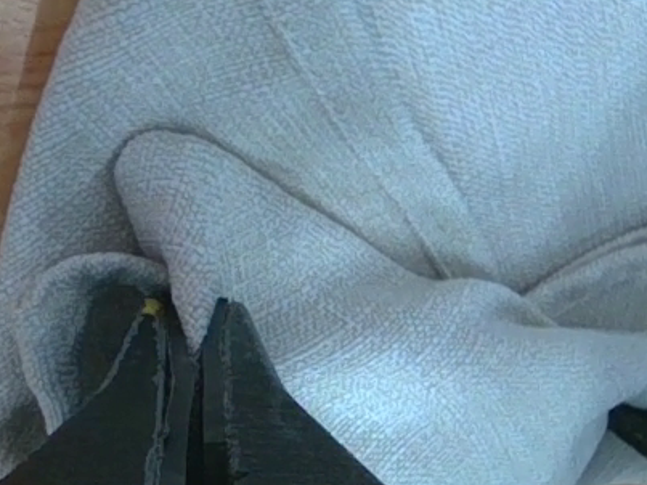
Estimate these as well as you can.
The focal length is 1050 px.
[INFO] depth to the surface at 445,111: 17 cm
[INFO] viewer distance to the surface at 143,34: 13 cm
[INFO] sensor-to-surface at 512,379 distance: 20 cm
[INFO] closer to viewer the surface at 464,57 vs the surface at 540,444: the surface at 464,57
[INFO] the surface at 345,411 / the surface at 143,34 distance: 7 cm
